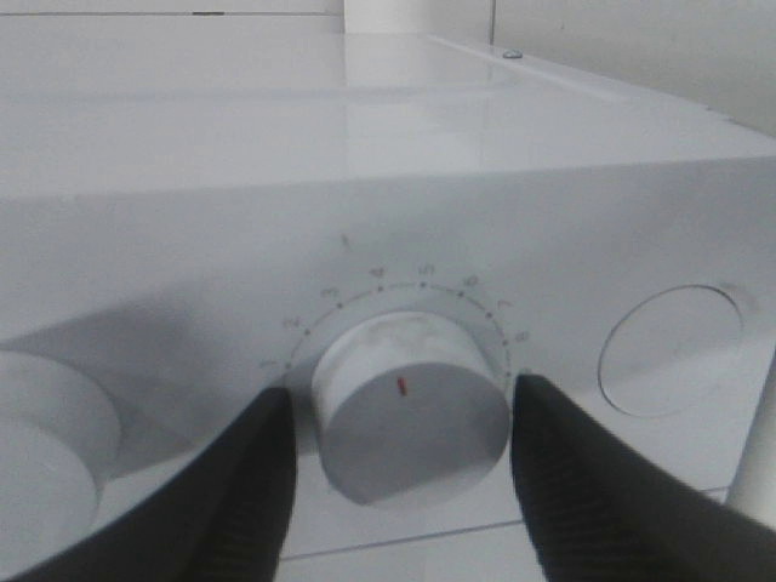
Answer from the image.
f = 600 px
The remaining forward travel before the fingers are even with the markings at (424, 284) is 8mm.
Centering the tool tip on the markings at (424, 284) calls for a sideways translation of 7mm to the right.
